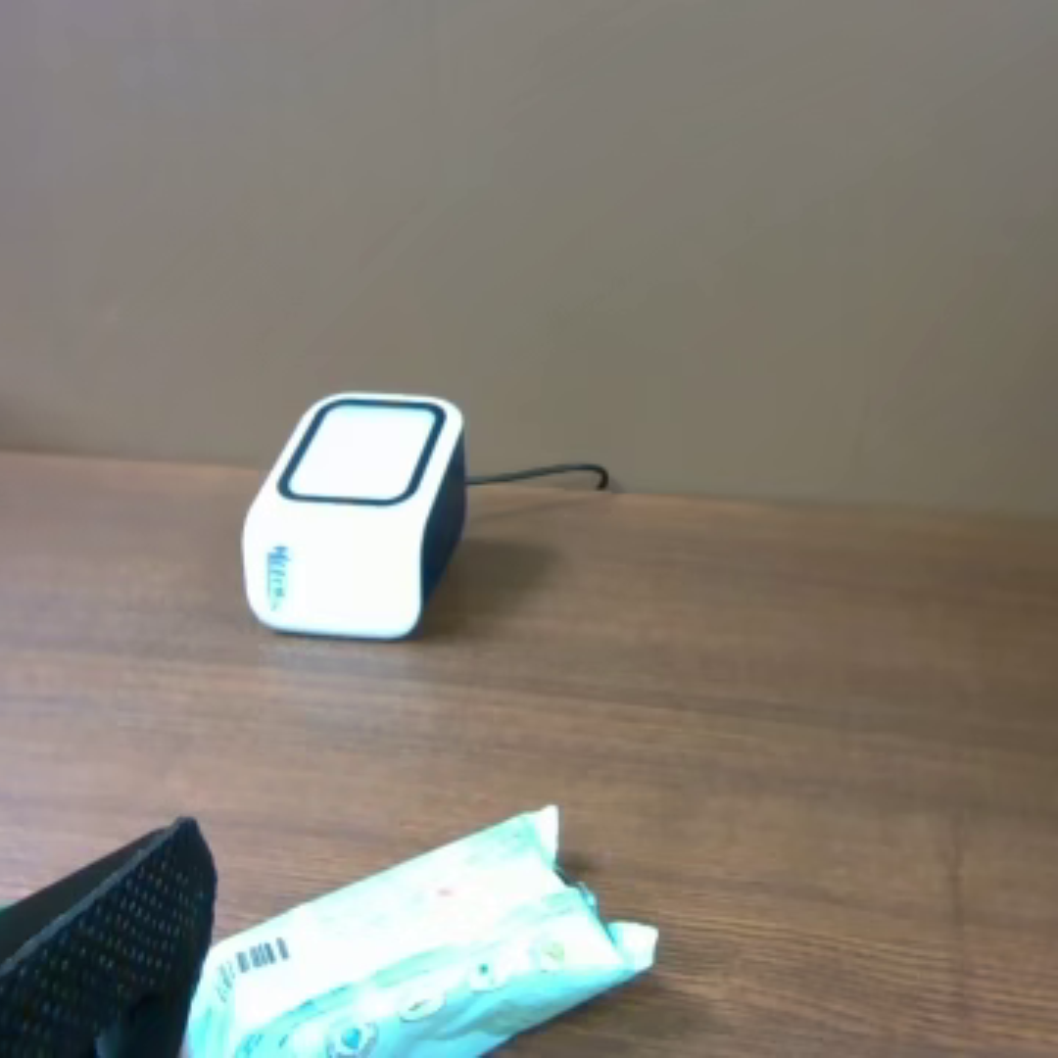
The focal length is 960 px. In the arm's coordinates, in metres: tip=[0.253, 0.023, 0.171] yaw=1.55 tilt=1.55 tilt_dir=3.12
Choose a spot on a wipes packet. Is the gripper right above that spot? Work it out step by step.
Wipes packet: at (418, 947)
Going straight down, the gripper lands: below the picture
Offset right in the picture ≈ -0.067 m
Offset up in the picture ≈ 0.117 m
Picture right, in the arm's axes = (cos(yaw), sin(yaw)) = (cos(1.55), sin(1.55)) = (0.021, 1.000)
Picture up, in the arm's axes = (-sin(yaw), cos(yaw)) = (-1.000, 0.021)
Move = offset right × picture right + offset up × picture up = -0.067 × (0.021, 1.000) + 0.117 × (-1.000, 0.021) = (-0.118, -0.065) m
Target = tip + move = (0.253, 0.023) + (-0.118, -0.065) = (0.135, -0.042) m
Distance to move = √((-0.118)² + (-0.065)²) = 0.135 m
Lined up (within 0.02 m)? 0.135 ≥ 0.02, so no
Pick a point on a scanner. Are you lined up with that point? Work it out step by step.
Scanner: at (354, 515)
Going straight down, the gripper lands: below the picture
Offset right in the picture ≈ -0.150 m
Offset up in the picture ≈ 0.339 m
Picture right, in the arm's axes = (cos(yaw), sin(yaw)) = (cos(1.55), sin(1.55)) = (0.021, 1.000)
Picture up, in the arm's axes = (-sin(yaw), cos(yaw)) = (-1.000, 0.021)
Move = offset right × picture right + offset up × picture up = -0.150 × (0.021, 1.000) + 0.339 × (-1.000, 0.021) = (-0.342, -0.143) m
Target = tip + move = (0.253, 0.023) + (-0.342, -0.143) = (-0.089, -0.120) m
Distance to move = √((-0.342)² + (-0.143)²) = 0.371 m
Lined up (within 0.02 m)? 0.371 ≥ 0.02, so no
